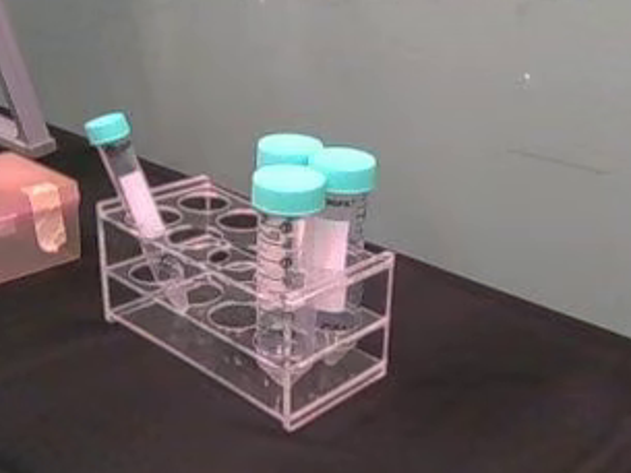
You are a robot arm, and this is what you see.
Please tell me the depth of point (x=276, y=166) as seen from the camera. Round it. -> 0.39m
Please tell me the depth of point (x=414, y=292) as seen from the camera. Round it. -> 0.55m
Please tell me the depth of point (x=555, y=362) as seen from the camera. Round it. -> 0.47m
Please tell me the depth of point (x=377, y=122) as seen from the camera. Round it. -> 1.04m
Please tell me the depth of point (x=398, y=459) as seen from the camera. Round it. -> 0.39m
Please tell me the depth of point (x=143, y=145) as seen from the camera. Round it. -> 1.37m
